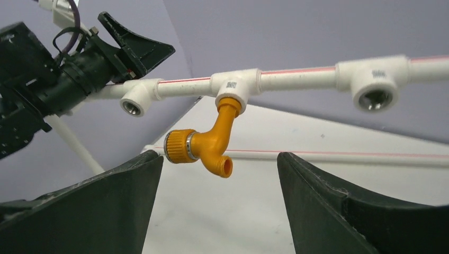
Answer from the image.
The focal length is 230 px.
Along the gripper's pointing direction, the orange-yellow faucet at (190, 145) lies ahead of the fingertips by 5.3cm.
